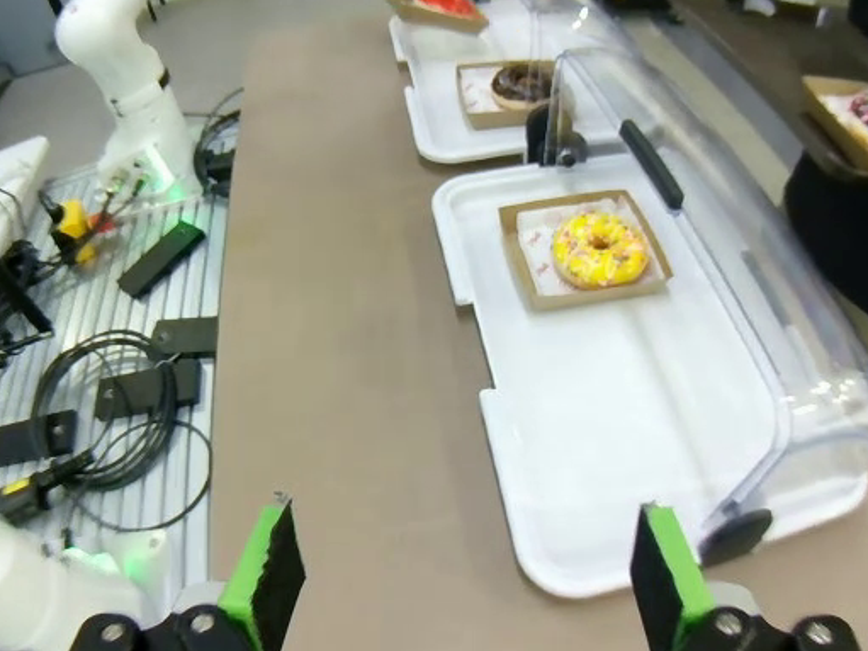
Q1. In a selfie-style mirrored version of this photo, is the yellow donut on the left side?
A1. Yes

Q2. Which side should I shove the yellow donut from, left or right, so it slides out of the frame across the more distant side edge?
A2. Right

